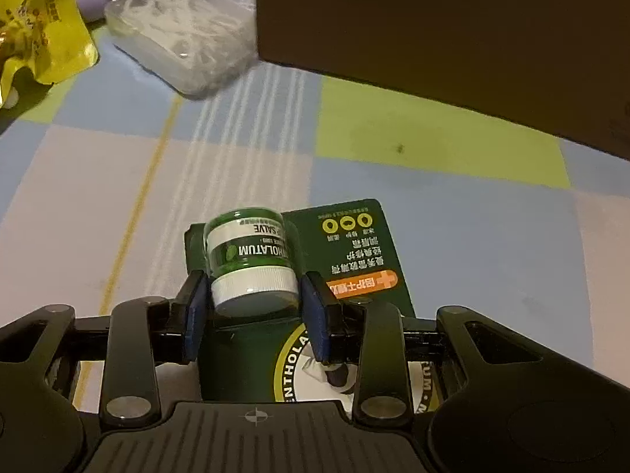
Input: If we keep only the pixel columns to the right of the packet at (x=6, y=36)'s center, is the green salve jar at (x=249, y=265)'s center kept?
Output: yes
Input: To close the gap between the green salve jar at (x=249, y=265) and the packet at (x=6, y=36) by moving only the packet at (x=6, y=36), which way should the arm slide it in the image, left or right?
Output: right
